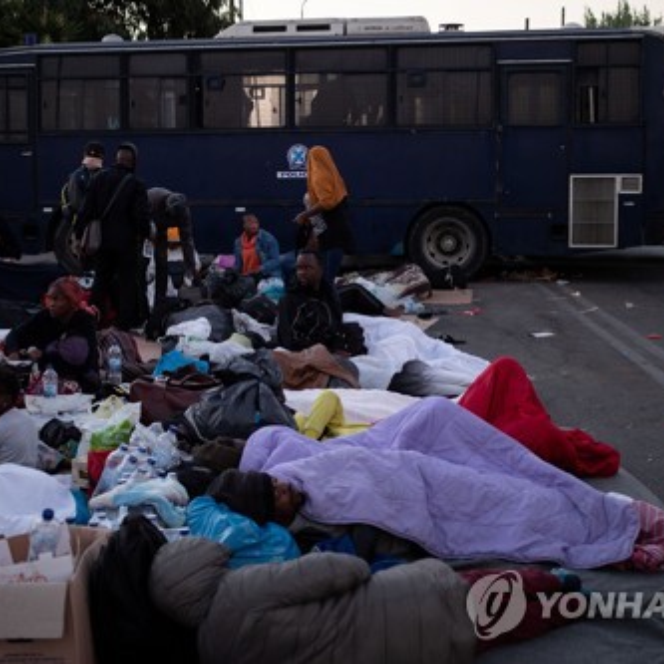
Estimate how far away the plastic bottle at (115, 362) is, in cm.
988.3
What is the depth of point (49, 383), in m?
8.852
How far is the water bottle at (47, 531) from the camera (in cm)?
478.9
